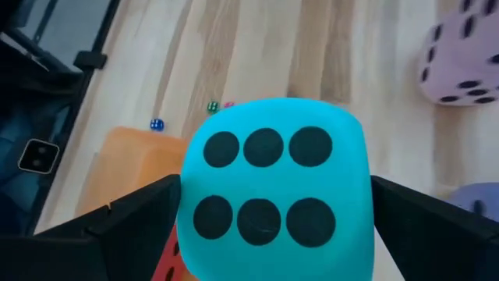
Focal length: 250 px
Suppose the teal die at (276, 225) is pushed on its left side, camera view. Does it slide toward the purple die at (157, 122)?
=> No.
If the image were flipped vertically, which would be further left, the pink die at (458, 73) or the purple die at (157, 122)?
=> The purple die.
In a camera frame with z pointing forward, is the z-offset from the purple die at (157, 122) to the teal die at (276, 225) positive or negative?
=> Negative.
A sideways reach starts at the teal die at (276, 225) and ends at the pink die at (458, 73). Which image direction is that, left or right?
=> Right.
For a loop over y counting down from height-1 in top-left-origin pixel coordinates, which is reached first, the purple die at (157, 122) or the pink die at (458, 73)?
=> The purple die.
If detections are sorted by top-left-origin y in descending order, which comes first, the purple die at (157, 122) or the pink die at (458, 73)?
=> The purple die.
